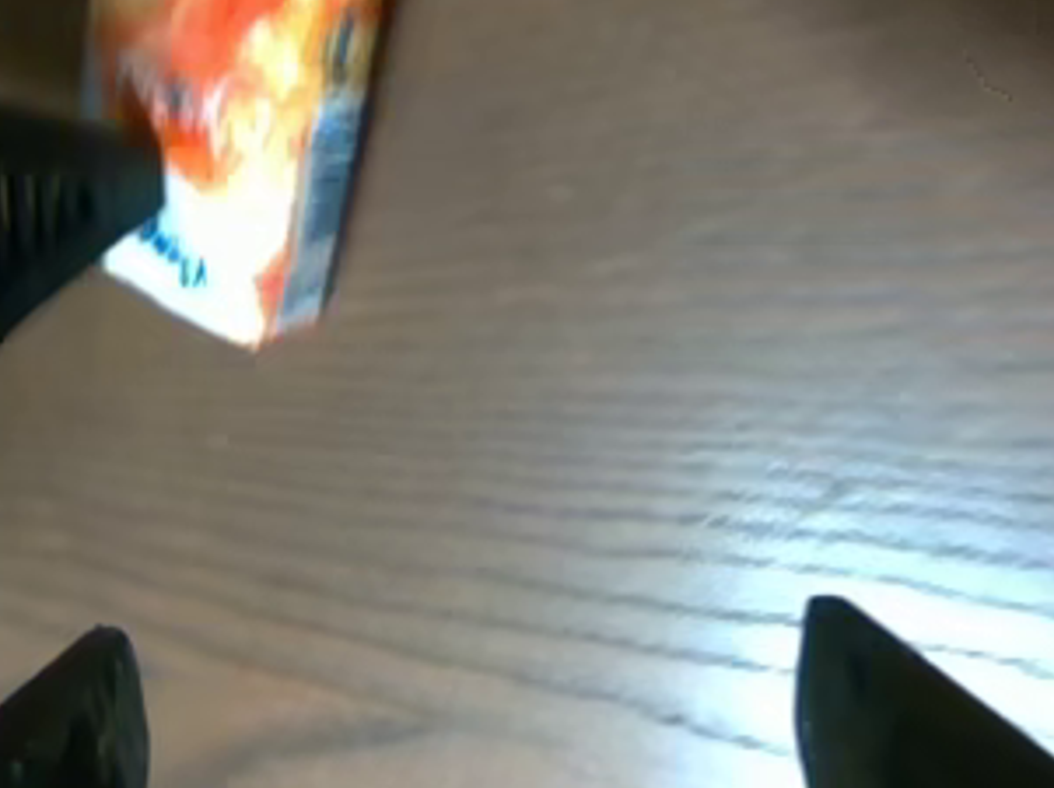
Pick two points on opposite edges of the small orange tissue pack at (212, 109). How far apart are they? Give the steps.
Actual size: about 5.2 cm
Edges: (86, 87), (358, 136)
Apparent size = sqrt((358 - 86)^2 + (136 - 87)^2) = 276 px
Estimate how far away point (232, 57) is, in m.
0.190
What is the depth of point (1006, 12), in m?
0.153
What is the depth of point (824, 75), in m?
0.167
